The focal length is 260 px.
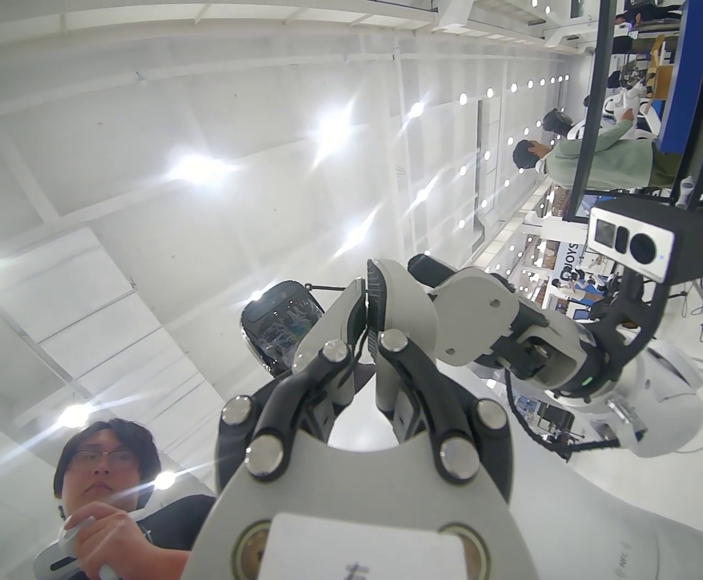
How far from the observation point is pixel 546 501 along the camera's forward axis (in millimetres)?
305

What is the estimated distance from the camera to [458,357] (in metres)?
0.18

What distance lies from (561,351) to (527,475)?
278 mm

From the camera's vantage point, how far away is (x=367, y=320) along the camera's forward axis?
118 mm

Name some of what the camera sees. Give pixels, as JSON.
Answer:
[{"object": "zip tie", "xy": [329, 287]}]

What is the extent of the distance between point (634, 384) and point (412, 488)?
0.23 metres

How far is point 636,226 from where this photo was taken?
0.474 ft

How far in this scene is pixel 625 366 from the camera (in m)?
0.18

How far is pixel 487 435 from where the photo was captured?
0.06m

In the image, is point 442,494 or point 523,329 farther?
point 523,329

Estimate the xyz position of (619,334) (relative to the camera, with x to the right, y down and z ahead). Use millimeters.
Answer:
(190, 43, 186)

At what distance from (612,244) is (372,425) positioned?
1.076 ft

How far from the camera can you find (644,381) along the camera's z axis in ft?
0.59

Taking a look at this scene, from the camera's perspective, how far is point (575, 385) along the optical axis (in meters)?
0.19

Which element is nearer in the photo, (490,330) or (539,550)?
(490,330)

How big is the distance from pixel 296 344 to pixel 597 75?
4.235 feet

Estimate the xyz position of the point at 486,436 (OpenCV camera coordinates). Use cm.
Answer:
(2.9, 3.8, 6.0)

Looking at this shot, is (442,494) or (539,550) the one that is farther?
(539,550)
